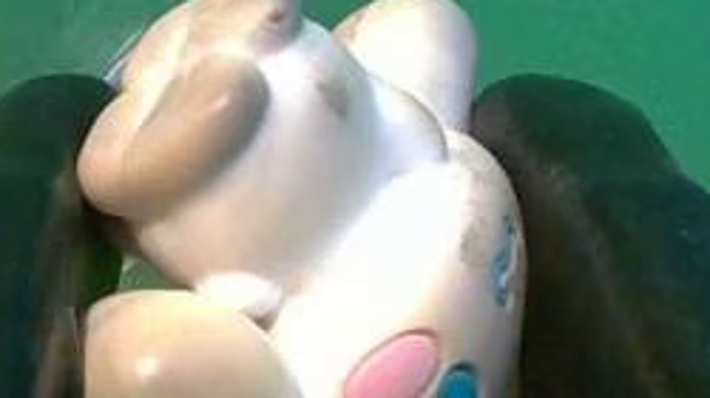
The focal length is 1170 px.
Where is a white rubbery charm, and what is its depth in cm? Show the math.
Pixel: (285, 163)
Edge pixels: (154, 266), (523, 257)
Span in pixels = √((523 - 154)² + (266 - 257)²) = 369 px
True span ≈ 2.5 cm
Distance from the camera = focal length · true span / span in pixels = 1170 · 2.5 / 369 = 7.9 cm
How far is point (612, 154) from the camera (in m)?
0.081
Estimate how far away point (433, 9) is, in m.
0.103
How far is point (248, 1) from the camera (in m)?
0.083
